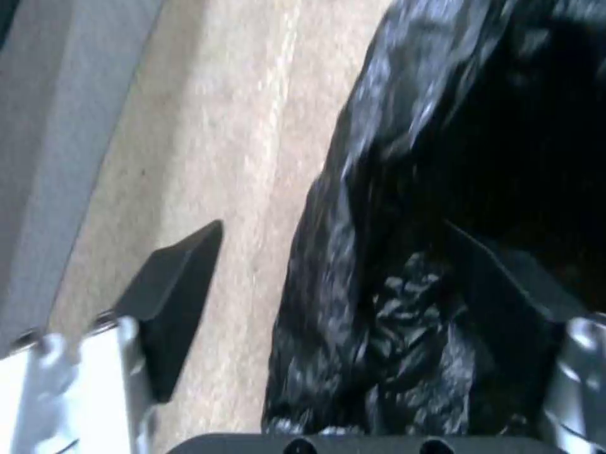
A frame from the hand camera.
How far is the point at column 315, row 23 from the point at column 186, row 162, in inches?

9.6

Please tell me the depth of the point at column 48, row 24 as seen from the camera. In inches, please.

12.5

the camera and the point at column 217, row 160 less than 33 in apart? True or false?

True

How far back from the lens is the point at column 237, row 209, in inches?

15.6

Now find how far the point at column 217, row 160 is from the point at column 267, row 116. In inches, please.

3.2

Give an estimate of the distance between the point at column 48, row 24 and the point at column 261, row 59. In inches, please.

9.7

How far is the point at column 267, row 116 from me, looking through this camera, in inches?

16.9

how far away is the point at column 261, row 59 from the camera in this shot
In inches, please.

17.9

